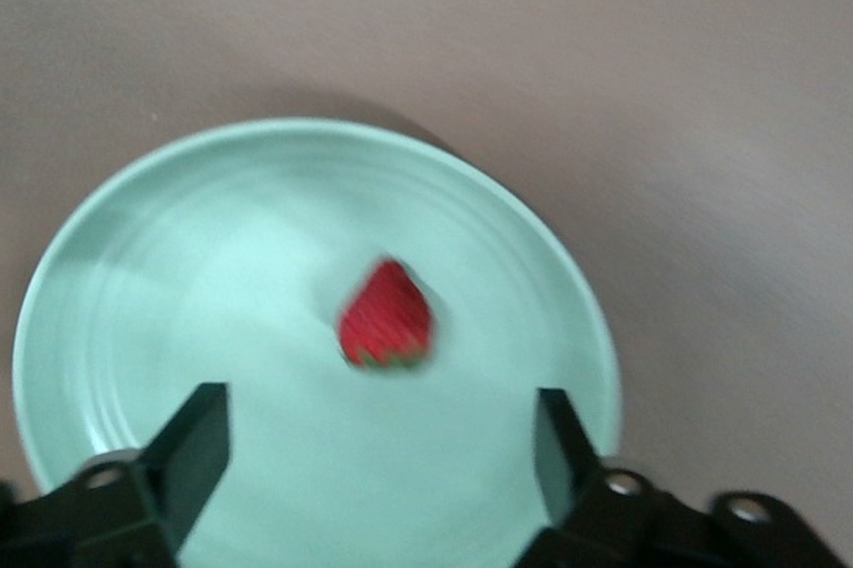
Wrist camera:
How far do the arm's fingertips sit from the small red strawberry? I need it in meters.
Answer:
My estimate: 0.035 meters.
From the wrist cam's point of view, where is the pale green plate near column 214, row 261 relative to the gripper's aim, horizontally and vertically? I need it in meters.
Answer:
I'd say 0.060 meters left and 0.037 meters up.
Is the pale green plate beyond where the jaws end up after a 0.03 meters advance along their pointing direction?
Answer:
yes
